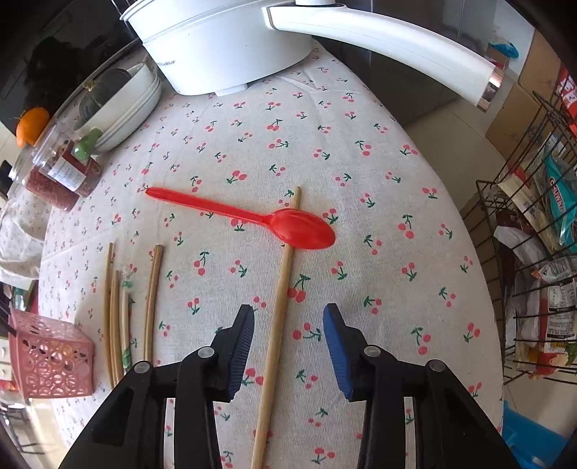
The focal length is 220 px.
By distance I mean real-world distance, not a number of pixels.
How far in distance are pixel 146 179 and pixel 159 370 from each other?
0.21 m

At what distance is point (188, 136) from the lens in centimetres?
20.3

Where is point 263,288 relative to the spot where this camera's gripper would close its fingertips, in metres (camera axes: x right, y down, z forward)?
(-0.019, -0.014, 0.014)

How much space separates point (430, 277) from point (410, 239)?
30 mm

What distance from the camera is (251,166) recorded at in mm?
175

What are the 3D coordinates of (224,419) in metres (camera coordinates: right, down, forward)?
(-0.045, 0.115, 0.118)

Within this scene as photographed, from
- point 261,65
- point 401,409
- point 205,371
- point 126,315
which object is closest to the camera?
point 401,409

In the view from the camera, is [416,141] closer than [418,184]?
No

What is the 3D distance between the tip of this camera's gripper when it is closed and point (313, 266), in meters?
0.03

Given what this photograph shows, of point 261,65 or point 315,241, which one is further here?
point 261,65

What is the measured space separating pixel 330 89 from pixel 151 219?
0.757 ft

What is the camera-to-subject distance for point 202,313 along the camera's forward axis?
5.69 inches

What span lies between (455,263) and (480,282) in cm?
2.7

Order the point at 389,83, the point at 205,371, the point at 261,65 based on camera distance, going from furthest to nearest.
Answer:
the point at 389,83 → the point at 261,65 → the point at 205,371

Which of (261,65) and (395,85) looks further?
(395,85)

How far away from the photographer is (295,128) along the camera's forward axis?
0.18 meters

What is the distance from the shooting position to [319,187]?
0.16m

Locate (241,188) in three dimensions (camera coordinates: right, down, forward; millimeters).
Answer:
(-39, -52, 170)

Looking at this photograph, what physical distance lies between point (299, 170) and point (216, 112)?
14.1 centimetres

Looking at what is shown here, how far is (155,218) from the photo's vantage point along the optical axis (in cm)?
17.7

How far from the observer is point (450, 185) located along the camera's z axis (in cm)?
45.5

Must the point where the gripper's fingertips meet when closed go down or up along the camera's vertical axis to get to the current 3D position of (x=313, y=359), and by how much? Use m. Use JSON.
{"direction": "down", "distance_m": 0.028}

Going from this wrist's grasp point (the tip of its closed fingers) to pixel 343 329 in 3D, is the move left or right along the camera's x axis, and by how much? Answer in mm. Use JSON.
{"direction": "right", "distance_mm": 23}

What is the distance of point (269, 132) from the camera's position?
0.18 metres

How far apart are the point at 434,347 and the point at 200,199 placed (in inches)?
8.13

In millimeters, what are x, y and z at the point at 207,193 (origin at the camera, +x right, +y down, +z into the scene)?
(-70, -51, 175)

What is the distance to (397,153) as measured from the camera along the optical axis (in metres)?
0.16
